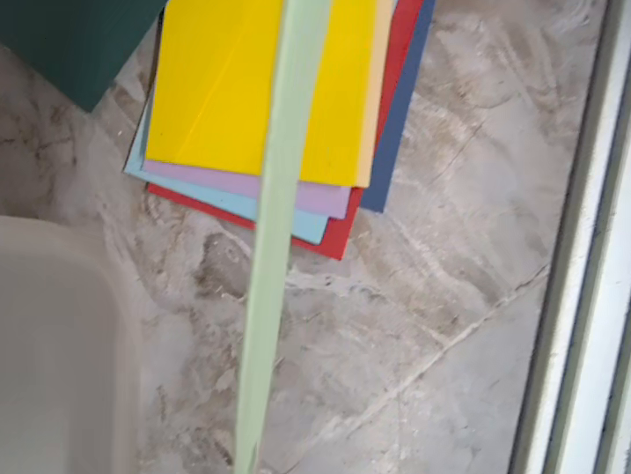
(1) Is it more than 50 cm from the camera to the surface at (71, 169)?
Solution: Nope.
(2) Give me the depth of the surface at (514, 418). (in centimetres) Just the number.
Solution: 35.2
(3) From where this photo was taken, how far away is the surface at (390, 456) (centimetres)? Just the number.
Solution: 33.7
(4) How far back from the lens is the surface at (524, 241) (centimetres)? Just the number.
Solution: 35.1
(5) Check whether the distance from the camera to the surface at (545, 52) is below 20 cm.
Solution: Nope.
